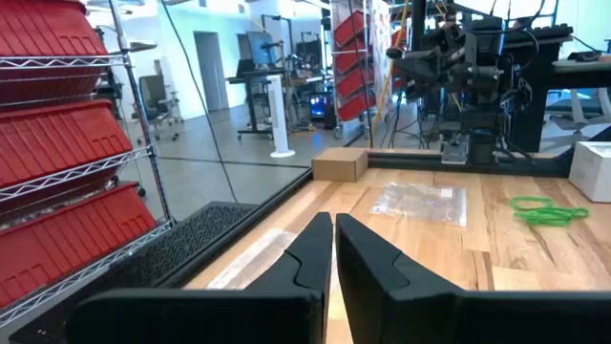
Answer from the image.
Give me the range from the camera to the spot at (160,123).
Approximately 531.6 cm.

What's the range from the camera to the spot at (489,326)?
The spot at (489,326) sits about 3.6 cm away.

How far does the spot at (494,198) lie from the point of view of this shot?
Its depth is about 55.8 cm.

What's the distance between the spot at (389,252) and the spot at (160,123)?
About 590.3 cm apart.

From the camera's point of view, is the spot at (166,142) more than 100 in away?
Yes.

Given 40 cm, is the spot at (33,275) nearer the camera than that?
No.

